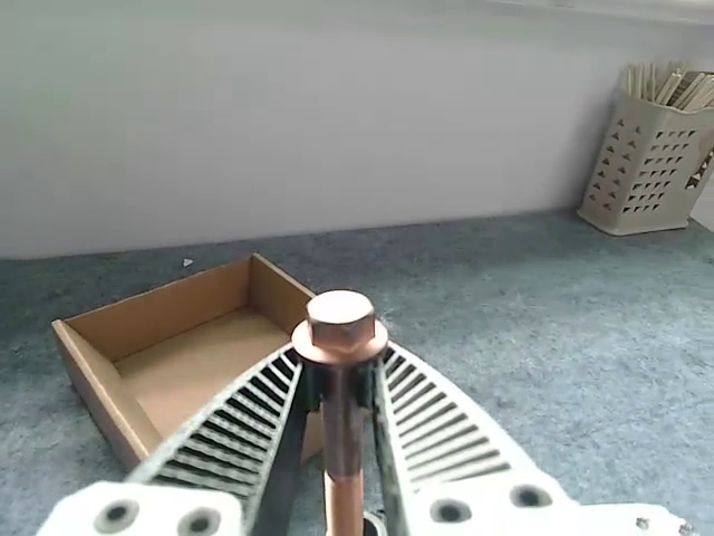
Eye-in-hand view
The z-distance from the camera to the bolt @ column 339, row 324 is 111 mm.
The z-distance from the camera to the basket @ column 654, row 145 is 562 mm.
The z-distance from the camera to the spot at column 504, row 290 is 496 mm.
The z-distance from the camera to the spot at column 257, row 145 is 472 mm.
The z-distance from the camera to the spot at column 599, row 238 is 620 mm.
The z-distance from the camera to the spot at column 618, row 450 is 346 mm.
